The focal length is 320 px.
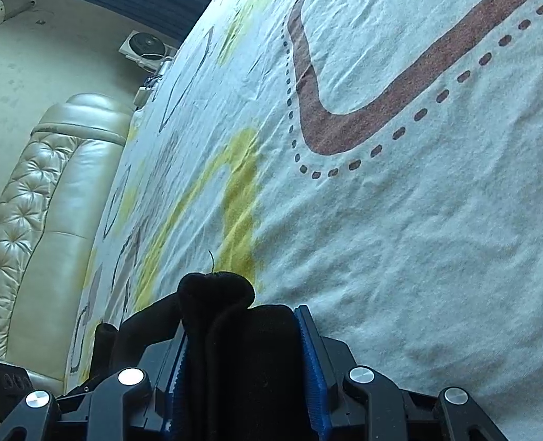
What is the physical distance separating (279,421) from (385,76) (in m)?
0.137

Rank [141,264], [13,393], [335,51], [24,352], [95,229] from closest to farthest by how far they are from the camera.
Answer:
[335,51]
[13,393]
[141,264]
[24,352]
[95,229]

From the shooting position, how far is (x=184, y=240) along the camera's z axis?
261mm

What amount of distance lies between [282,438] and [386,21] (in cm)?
18.2

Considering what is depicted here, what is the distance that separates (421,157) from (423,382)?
7.1cm

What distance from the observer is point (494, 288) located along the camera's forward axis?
2.63 inches

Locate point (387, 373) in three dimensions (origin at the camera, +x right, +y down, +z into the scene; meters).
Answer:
(0.035, 0.045, 0.084)

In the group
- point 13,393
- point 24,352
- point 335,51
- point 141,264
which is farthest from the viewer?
point 24,352

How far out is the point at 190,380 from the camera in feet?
0.271

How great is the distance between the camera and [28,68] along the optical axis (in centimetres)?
162.6

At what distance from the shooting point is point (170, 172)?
0.399 m

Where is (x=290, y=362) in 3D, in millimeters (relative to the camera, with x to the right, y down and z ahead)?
(6, 44, 93)

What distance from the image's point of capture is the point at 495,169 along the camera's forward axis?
0.075m

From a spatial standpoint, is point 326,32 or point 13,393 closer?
point 326,32

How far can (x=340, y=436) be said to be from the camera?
0.059 metres

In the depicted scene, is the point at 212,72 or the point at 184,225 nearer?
the point at 184,225

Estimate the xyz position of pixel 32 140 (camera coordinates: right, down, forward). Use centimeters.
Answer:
(-123.3, -44.0, 130.7)

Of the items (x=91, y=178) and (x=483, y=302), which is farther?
(x=91, y=178)

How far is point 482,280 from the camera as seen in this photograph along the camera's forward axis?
0.070 m

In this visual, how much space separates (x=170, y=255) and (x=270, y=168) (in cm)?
14.4

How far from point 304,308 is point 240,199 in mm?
103

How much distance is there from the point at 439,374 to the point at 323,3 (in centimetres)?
24.4

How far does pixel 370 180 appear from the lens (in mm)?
118
